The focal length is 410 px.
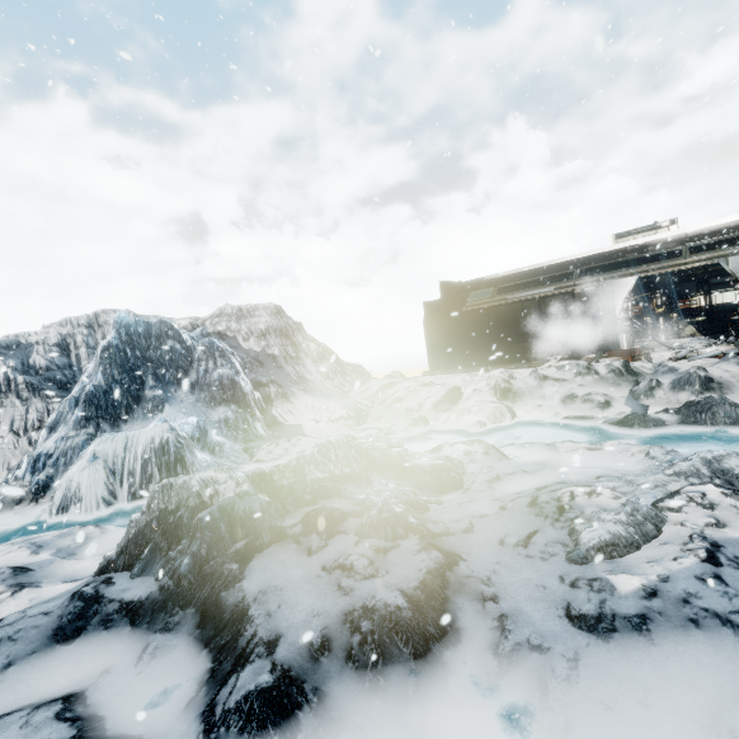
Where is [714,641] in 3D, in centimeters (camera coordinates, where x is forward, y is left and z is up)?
(297, -251, -198)

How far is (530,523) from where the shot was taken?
4954 millimetres

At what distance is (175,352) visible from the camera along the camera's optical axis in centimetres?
1556

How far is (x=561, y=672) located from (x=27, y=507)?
1105 centimetres

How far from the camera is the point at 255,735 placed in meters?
2.74

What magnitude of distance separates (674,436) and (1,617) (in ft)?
36.5

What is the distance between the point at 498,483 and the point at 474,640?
3.57 metres

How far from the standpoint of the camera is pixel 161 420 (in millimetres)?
10026

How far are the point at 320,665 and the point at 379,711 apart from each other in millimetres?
540

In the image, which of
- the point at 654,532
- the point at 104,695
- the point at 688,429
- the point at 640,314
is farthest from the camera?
the point at 640,314

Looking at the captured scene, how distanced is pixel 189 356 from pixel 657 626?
52.2 feet

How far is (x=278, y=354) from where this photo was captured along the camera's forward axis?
18561 millimetres

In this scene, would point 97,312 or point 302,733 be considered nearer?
point 302,733

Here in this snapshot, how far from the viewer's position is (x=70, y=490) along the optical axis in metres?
8.65

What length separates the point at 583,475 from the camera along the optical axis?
21.4 feet

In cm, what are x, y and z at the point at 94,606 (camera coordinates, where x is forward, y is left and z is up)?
(438, 290, -250)

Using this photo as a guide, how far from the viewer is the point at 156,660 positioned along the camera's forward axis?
3681mm

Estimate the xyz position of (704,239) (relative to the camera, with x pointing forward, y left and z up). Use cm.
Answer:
(1469, -1231, 478)

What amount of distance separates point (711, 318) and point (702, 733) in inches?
906

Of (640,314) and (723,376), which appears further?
(640,314)

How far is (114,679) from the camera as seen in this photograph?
11.6ft

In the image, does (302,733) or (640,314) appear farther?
(640,314)

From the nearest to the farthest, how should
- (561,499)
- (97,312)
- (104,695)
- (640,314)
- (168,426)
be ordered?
(104,695)
(561,499)
(168,426)
(97,312)
(640,314)
